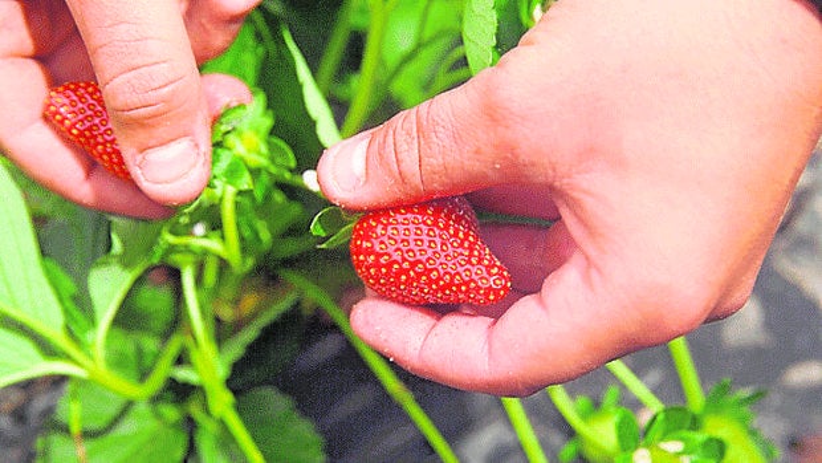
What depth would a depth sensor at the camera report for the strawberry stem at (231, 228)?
Approximately 12.3 in
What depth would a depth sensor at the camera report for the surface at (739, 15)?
Approximately 10.7 in
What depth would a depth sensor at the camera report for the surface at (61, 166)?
Approximately 12.4 in
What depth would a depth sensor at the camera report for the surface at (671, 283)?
Approximately 10.6 in
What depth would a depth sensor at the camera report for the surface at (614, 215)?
Approximately 10.7 in
